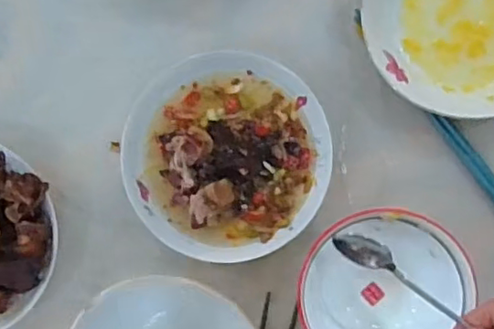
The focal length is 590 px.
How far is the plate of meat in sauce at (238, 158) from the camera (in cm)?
48.8
